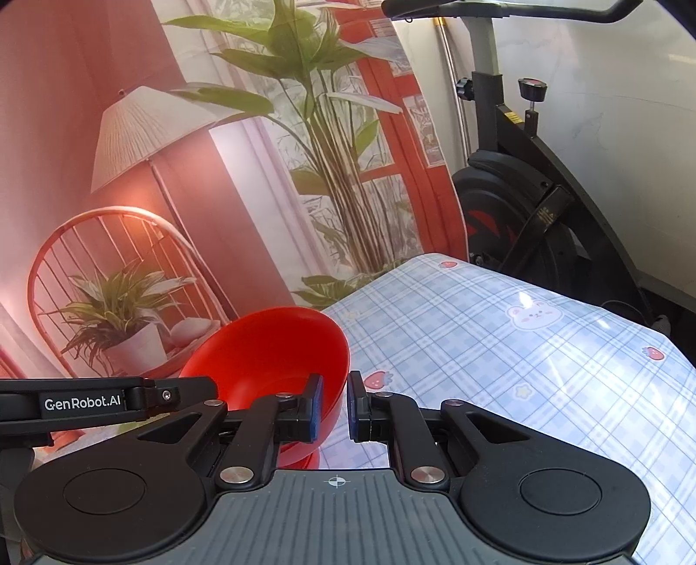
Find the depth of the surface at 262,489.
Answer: 5.3 cm.
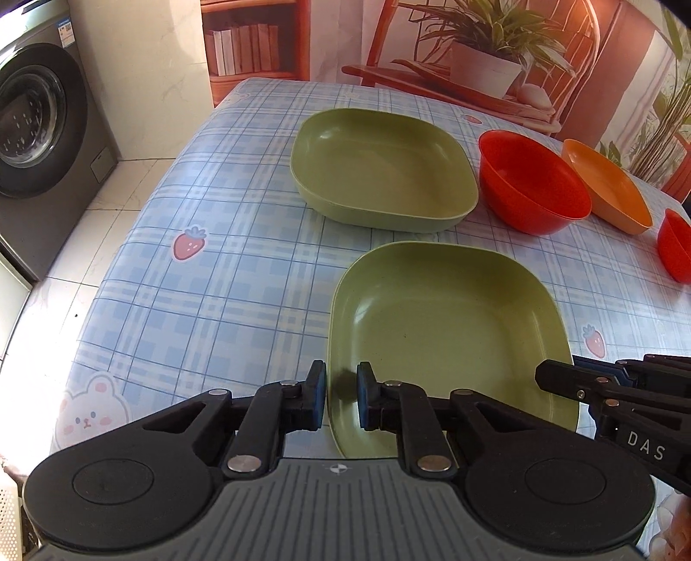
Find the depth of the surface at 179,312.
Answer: 18.7 cm.
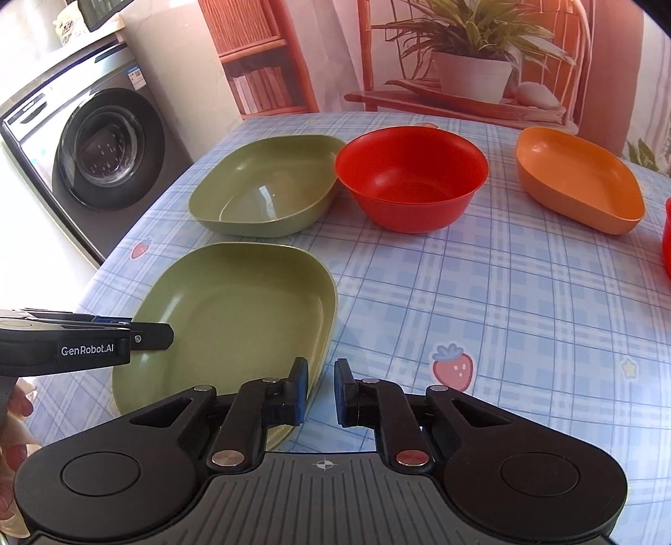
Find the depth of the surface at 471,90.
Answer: 41.9 cm.
